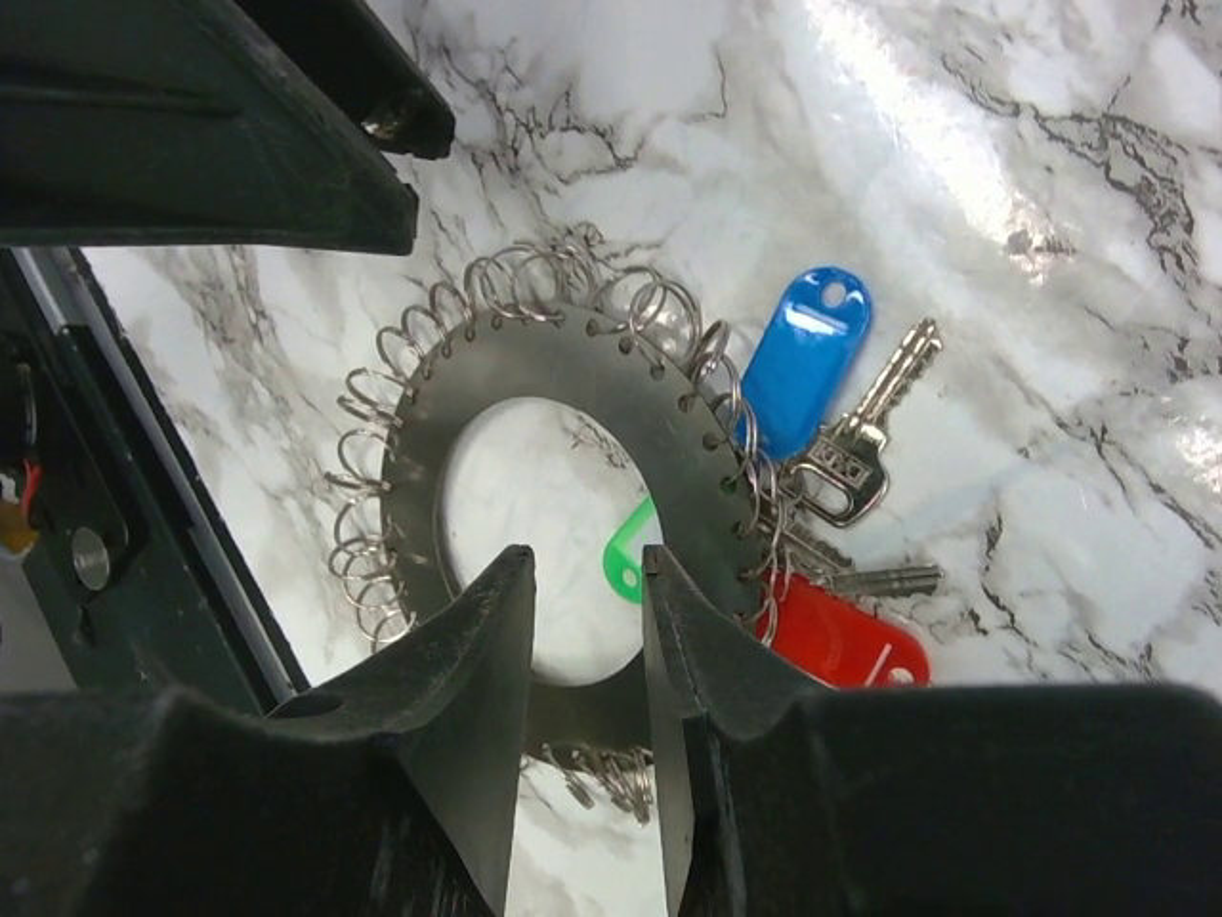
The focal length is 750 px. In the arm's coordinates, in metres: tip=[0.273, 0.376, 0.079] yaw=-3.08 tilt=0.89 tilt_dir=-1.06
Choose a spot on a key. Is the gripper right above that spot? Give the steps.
Key: at (842, 457)
Going straight down, the gripper lands at: (683, 522)
Gap right in the picture ≈ 0.037 m
Gap up in the picture ≈ 0.017 m
Picture right, in the arm's axes = (cos(yaw), sin(yaw)) = (cos(-3.08), sin(-3.08)) = (-0.998, -0.062)
Picture up, in the arm's axes = (-sin(yaw), cos(yaw)) = (0.062, -0.998)
Move = gap right × picture right + gap up × picture up = 0.037 × (-0.998, -0.062) + 0.017 × (0.062, -0.998) = (-0.036, -0.019) m
Goal = tip + move = (0.273, 0.376) + (-0.036, -0.019) = (0.237, 0.357) m
Distance to move = √((-0.036)² + (-0.019)²) = 0.041 m
Lined up (within 0.02 m)? 0.041 ≥ 0.02, so no
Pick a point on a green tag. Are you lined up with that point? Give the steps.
Green tag: at (621, 554)
Going straight down, the gripper lands at: (683, 522)
Gap right in the picture ≈ -0.025 m
Gap up in the picture ≈ -0.013 m
Picture right, in the arm's axes = (cos(yaw), sin(yaw)) = (cos(-3.08), sin(-3.08)) = (-0.998, -0.062)
Picture up, in the arm's axes = (-sin(yaw), cos(yaw)) = (0.062, -0.998)
Move = gap right × picture right + gap up × picture up = -0.025 × (-0.998, -0.062) + (-0.013) × (0.062, -0.998) = (0.024, 0.015) m
Goal = tip + move = (0.273, 0.376) + (0.024, 0.015) = (0.297, 0.391) m
Distance to move = √(0.024² + 0.015²) = 0.028 m
Lined up (within 0.02 m)? 0.028 ≥ 0.02, so no
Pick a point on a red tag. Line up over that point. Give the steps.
Red tag: at (829, 639)
Going straight down, the gripper lands at: (683, 522)
Gap right in the picture ≈ 0.034 m
Gap up in the picture ≈ -0.029 m
Picture right, in the arm's axes = (cos(yaw), sin(yaw)) = (cos(-3.08), sin(-3.08)) = (-0.998, -0.062)
Picture up, in the arm's axes = (-sin(yaw), cos(yaw)) = (0.062, -0.998)
Move = gap right × picture right + gap up × picture up = 0.034 × (-0.998, -0.062) + (-0.029) × (0.062, -0.998) = (-0.036, 0.027) m
Goal = tip + move = (0.273, 0.376) + (-0.036, 0.027) = (0.237, 0.403) m
Distance to move = √((-0.036)² + 0.027²) = 0.045 m
Lined up to begin with (within 0.02 m)? 0.045 ≥ 0.02, so no
